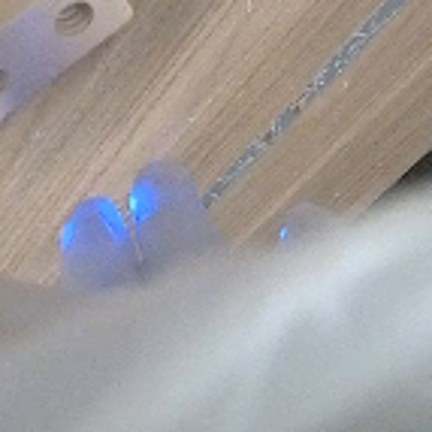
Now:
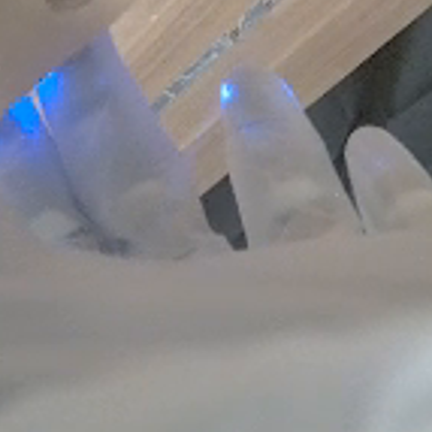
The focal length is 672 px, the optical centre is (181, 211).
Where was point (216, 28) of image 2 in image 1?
[250, 131]
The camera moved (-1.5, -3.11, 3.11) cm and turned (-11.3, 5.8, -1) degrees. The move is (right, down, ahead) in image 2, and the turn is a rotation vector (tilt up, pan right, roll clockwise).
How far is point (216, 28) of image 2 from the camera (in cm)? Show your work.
Match in image 1: (250, 131)
Lens distortion: small, but non-square pixels can throw off triangulation
Depth ≈ 33.1 cm
